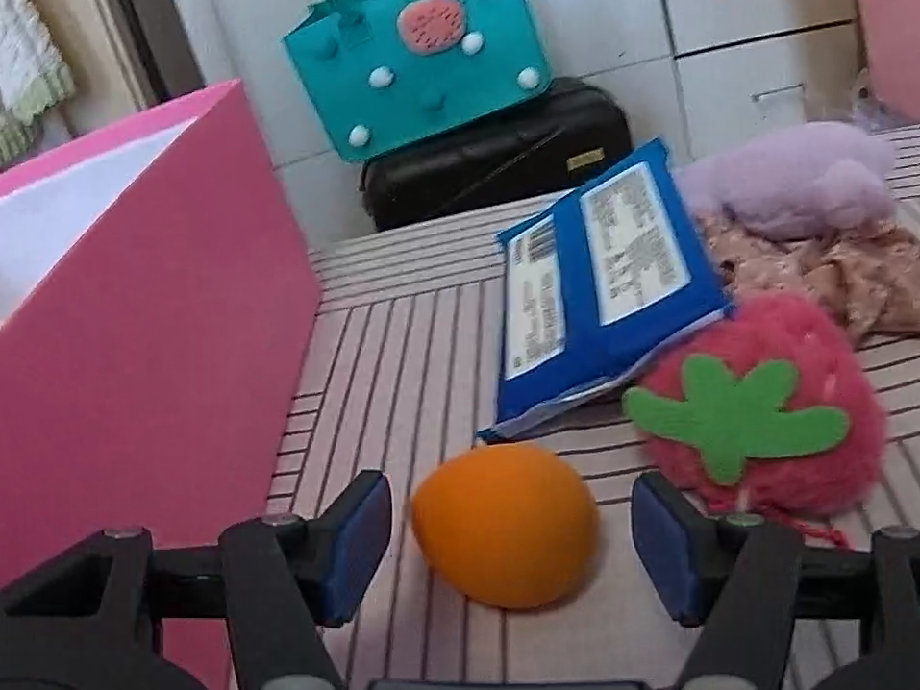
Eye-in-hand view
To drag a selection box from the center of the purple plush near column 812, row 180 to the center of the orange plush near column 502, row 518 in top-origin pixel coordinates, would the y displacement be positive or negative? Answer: Positive.
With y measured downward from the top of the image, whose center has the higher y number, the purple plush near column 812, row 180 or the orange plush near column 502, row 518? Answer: The orange plush.
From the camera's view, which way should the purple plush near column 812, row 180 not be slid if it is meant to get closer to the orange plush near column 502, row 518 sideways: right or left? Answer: Right.
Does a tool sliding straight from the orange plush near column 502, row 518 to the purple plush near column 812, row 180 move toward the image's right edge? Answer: Yes.
